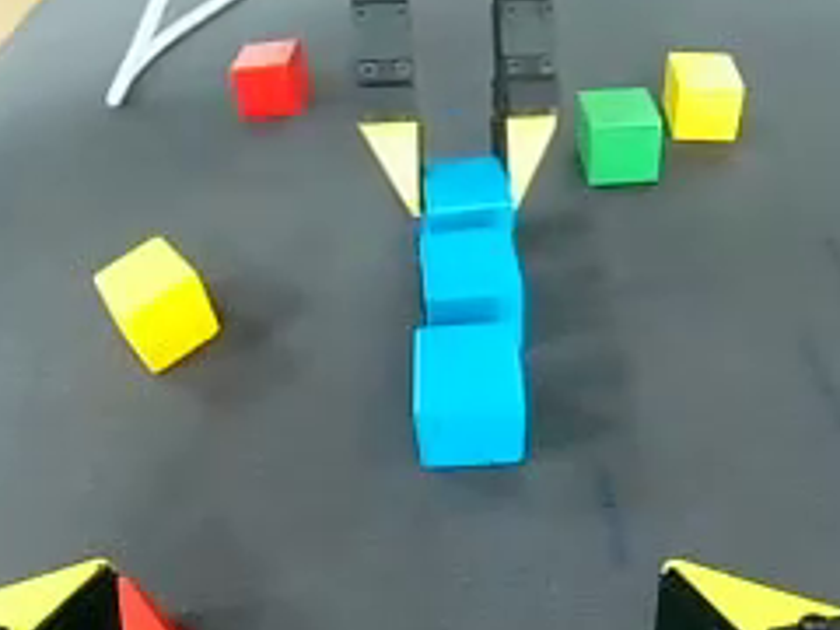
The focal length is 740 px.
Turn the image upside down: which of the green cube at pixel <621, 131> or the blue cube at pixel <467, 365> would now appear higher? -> the blue cube
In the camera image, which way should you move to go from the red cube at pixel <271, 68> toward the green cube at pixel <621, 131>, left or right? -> right
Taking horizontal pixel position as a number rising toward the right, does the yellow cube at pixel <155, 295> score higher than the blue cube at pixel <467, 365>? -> no
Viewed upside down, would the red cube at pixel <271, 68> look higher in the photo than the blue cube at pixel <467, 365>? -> no
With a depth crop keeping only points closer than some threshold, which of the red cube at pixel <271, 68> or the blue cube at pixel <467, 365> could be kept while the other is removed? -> the blue cube
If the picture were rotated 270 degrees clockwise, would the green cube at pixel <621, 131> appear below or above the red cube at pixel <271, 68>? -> above
